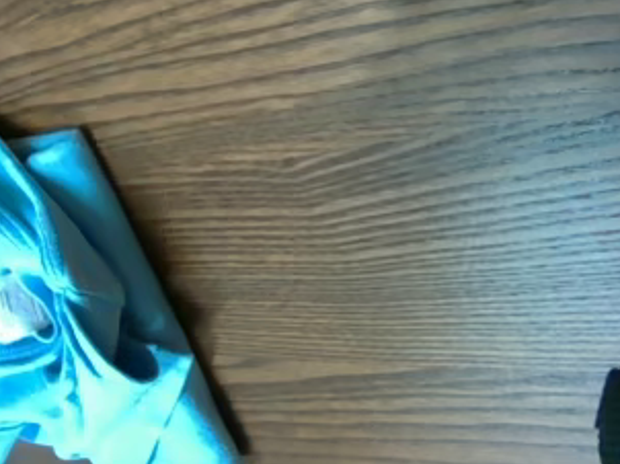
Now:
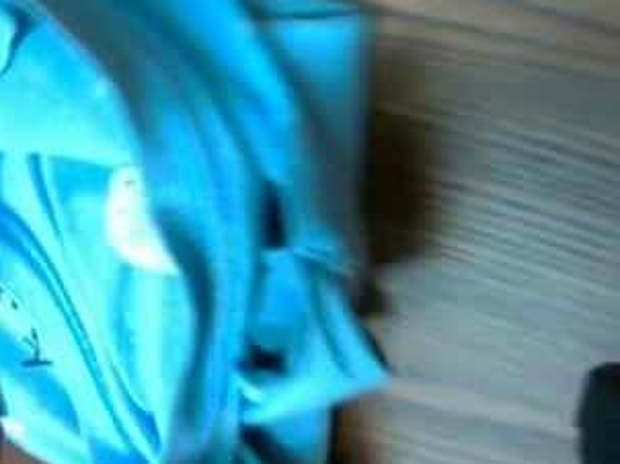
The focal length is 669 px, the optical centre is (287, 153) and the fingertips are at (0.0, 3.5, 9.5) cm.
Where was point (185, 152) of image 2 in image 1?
out of view
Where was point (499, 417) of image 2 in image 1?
[315, 374]
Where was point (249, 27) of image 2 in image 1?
[15, 163]
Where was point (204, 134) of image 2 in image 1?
[4, 238]
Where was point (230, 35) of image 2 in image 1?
[9, 171]
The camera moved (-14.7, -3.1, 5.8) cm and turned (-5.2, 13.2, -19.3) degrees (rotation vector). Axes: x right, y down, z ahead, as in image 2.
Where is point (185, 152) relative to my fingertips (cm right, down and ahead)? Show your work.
In image 1: out of view, so can't triangulate
Depth by eye ≈ 16.6 cm
Right of the camera = (x - centre x) × depth / focal length = (185 - 287) × 16.6 / 669 = -2.5 cm
Down from the camera = (y - centre y) × depth / focal length = (152 - 153) × 16.6 / 669 = 0.0 cm
From the fingertips = (right, down, depth) - fingertips = (-2.5, 0.0, 16.6) - (0.0, 3.5, 9.5) = (-2.5, -3.5, 7.1) cm
Between the fingers? no
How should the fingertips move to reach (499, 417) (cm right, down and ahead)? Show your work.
In image 1: (315, 374)
Lens distortion: small
With the camera's turn undone = (315, 374) rotated by (5.2, -13.2, 19.3) degrees = (98, 286)
Shift in x = 98 - 499 = -401 px
Pixels from centre = 98 - 287 = -189 px
Depth = (focal length × move right - pixels from centre × move ahead) / shift = (669 × (-14.7) - (-189) × 5.8) / (-401) = (-9834.3 - (-1096.2)) / (-401) = -8738.1 / (-401) = 21.8 cm
Right of the camera = (x - centre x) × depth / focal length = (499 - 287) × 21.8 / 669 = 6.9 cm
Down from the camera = (y - centre y) × depth / focal length = (417 - 153) × 21.8 / 669 = 8.6 cm
From the fingertips = (right, down, depth) - fingertips = (6.9, 8.6, 21.8) - (0.0, 3.5, 9.5) = (6.9, 5.1, 12.3) cm
Between the fingers? no
